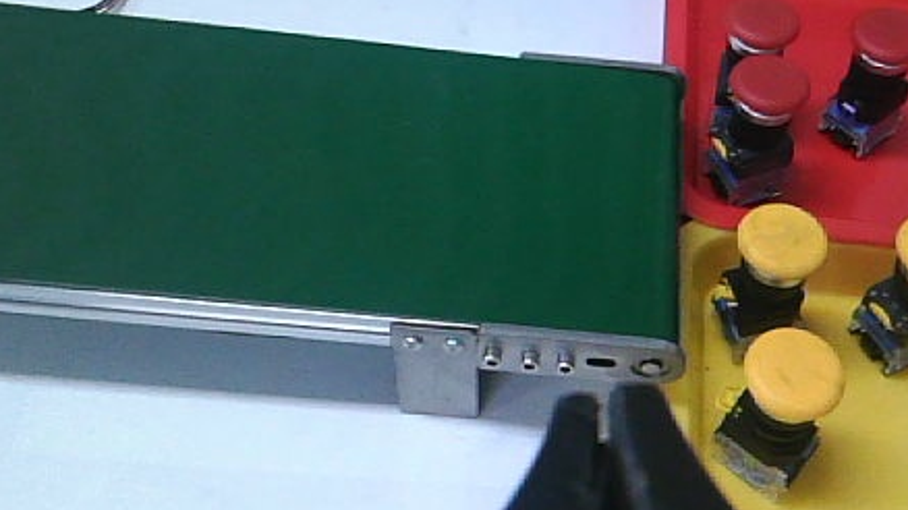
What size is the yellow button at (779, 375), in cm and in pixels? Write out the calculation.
Actual size ≈ 3.6 cm
Opposite edges: (745, 375), (842, 375)
Size in pixels = 842 − 745 = 97 px
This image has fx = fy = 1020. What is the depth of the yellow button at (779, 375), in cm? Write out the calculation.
Distance from the camera = focal length × actual size / size in pixels = 1020 × 3.6 / 97 = 37.9 cm
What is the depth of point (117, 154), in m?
0.424
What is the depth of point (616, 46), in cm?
59.9
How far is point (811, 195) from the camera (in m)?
0.537
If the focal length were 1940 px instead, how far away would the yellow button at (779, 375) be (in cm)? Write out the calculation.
Distance from the camera = focal length × actual size / size in pixels = 1940 × 3.6 / 97 = 72.0 cm
